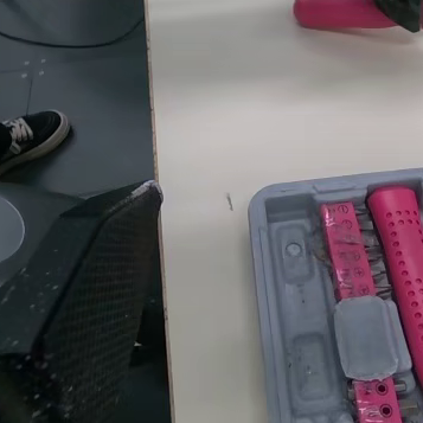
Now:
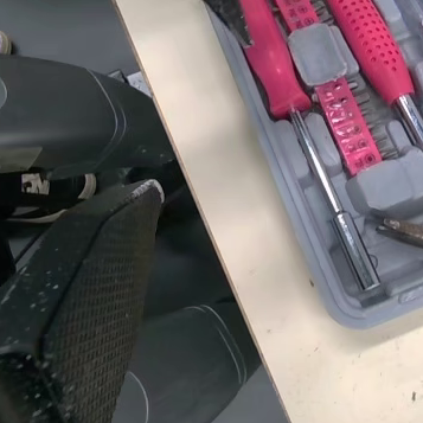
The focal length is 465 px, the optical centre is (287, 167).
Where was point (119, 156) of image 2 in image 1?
hidden
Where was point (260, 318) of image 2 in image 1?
out of view
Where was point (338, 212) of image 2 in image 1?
out of view
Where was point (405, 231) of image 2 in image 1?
out of view
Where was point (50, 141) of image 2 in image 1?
hidden
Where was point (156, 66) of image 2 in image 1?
[180, 286]
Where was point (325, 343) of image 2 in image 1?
out of view
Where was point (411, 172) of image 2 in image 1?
out of view
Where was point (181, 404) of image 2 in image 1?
out of view
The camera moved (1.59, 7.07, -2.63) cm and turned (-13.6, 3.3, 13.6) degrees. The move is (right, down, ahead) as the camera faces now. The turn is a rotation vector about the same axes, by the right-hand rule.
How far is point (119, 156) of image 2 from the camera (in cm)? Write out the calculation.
Match in image 1: hidden, so can't triangulate
Depth: about 43.6 cm
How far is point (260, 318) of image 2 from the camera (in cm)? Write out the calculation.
Match in image 1: out of view, so can't triangulate
Depth: about 20.8 cm
